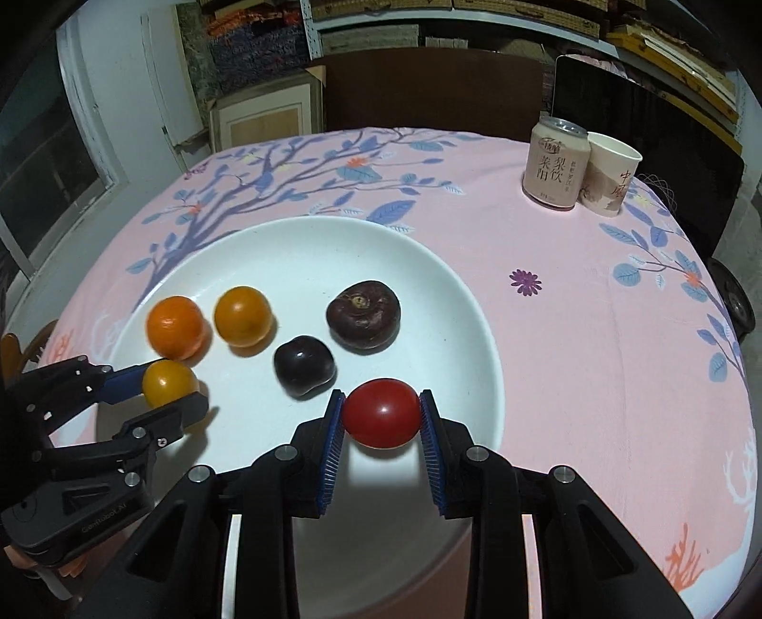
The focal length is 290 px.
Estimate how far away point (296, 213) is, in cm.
27.8
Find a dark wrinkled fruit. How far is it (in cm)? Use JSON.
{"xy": [363, 316], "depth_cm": 15.8}
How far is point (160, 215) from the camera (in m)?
0.336
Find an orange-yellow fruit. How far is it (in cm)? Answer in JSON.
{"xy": [242, 312], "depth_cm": 15.5}
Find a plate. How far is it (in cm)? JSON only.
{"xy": [382, 534], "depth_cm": 10.9}
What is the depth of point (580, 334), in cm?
17.0
